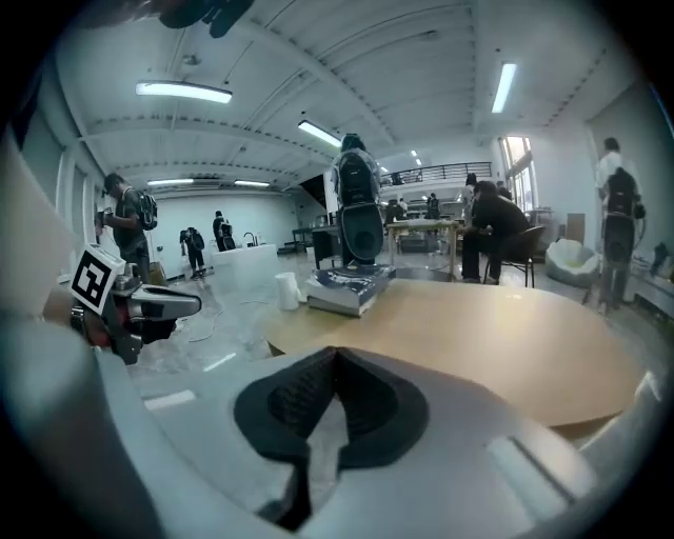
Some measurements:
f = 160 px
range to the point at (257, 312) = 57.4 inches
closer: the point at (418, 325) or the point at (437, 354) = the point at (437, 354)
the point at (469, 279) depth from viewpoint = 57.6 inches
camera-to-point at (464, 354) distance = 8.6 inches
